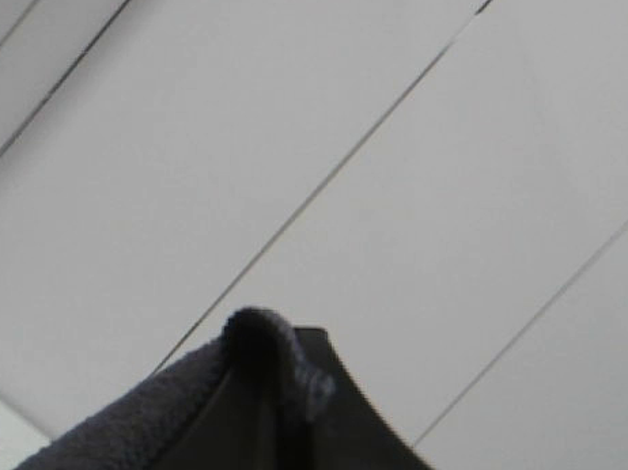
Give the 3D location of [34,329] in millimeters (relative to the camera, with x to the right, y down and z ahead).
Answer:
(-428, 145, 1023)

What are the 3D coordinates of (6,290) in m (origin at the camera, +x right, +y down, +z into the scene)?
(-0.465, 0.083, 1.002)

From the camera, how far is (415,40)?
3.146 ft

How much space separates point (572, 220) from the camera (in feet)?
3.461

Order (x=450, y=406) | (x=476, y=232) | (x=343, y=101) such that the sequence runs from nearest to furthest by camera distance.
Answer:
(x=343, y=101) < (x=476, y=232) < (x=450, y=406)

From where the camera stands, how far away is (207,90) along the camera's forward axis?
0.953 m

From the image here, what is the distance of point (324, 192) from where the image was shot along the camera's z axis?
3.310 ft

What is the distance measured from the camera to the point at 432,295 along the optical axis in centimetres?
106.9

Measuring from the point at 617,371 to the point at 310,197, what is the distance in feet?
1.916

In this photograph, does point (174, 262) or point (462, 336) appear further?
point (462, 336)

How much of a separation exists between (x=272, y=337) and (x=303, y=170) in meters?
0.892

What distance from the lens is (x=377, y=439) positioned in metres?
0.084

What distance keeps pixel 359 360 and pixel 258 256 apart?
9.36 inches

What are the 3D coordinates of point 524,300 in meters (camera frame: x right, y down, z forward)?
(0.330, 0.103, 1.087)

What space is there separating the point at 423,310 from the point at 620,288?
31.2cm

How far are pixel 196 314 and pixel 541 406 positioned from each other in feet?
1.923

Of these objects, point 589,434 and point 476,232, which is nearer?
point 476,232

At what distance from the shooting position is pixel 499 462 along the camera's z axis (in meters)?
1.164

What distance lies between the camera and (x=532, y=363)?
1121 millimetres

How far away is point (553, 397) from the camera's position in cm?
114.2

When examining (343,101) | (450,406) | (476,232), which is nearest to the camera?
(343,101)

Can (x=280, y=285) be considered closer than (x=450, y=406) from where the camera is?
Yes

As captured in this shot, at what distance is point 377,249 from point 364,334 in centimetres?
14.2
